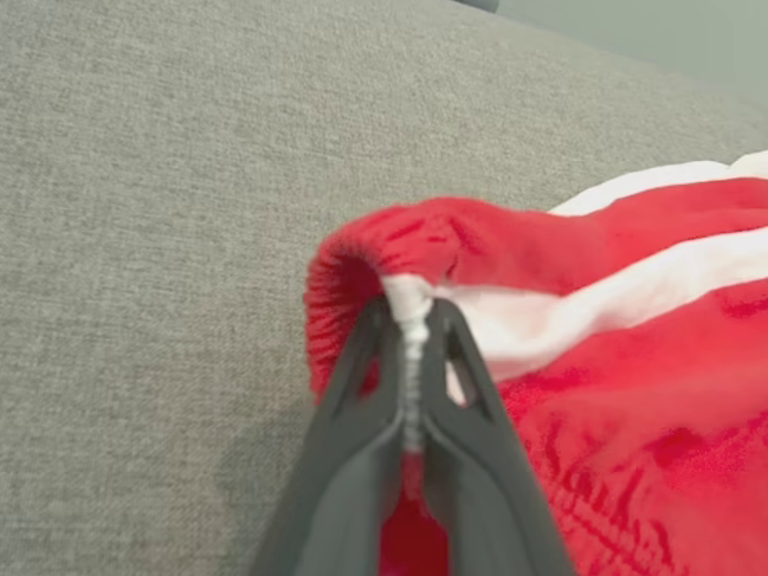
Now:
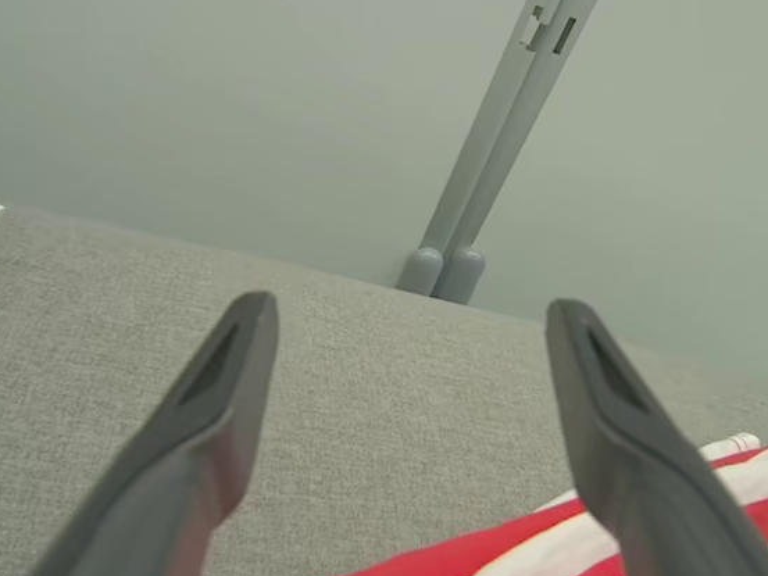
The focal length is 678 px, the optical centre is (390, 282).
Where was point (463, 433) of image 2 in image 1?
[496, 115]
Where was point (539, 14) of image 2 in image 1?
out of view
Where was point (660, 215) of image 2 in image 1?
out of view
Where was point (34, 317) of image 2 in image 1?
out of view
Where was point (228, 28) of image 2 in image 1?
out of view
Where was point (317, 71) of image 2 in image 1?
out of view
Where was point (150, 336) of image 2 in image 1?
out of view
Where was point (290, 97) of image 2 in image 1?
out of view
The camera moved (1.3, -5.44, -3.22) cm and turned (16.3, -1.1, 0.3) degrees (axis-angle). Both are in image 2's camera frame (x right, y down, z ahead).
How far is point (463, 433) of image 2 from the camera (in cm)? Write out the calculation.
In image 1: (496, 115)
Lens distortion: small
Corrected for the turn = (496, 115) rotated by (-16.3, 1.1, -0.3) degrees = (506, 310)
Shift in y = 310 - 433 = -123 px
Pixels from centre = 310 - 282 = 28 px
Depth = (focal length · move down - pixels from centre · move ahead) / shift = (678 · (-5.44) - 28 · (-3.22)) / (-123) = (-3688.32 - (-90.16)) / (-123) = -3598.16 / (-123) = 29.3 cm
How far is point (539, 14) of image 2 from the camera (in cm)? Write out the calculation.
In image 1: out of view, so can't triangulate
Depth by eye ≈ 58.7 cm
